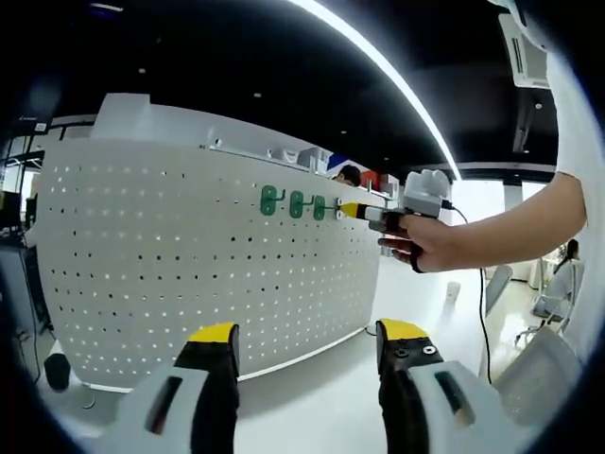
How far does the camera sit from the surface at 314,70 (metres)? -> Looks like 1.775 metres.
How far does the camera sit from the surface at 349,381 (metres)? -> Looks like 0.293 metres.
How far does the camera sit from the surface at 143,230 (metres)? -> Looks like 0.182 metres.
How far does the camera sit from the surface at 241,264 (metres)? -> Looks like 0.272 metres.
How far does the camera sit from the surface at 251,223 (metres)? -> Looks like 0.278 metres.
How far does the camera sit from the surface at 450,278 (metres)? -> Looks like 1.072 metres.
